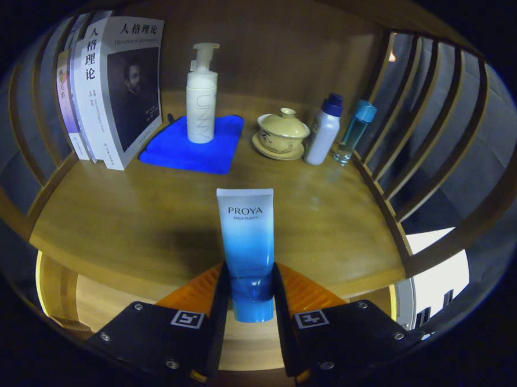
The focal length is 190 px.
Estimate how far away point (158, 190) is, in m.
0.220
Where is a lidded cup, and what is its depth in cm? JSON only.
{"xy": [281, 134], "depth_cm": 25.2}
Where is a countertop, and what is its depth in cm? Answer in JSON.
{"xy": [123, 225], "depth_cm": 17.5}
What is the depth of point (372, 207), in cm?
25.1
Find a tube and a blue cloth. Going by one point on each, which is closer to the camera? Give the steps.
Tube: at (247, 242), depth ≈ 11.8 cm
Blue cloth: at (213, 149), depth ≈ 26.5 cm
Compare the depths: 11.8 < 26.5
Closer to the camera: tube
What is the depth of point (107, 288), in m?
0.118
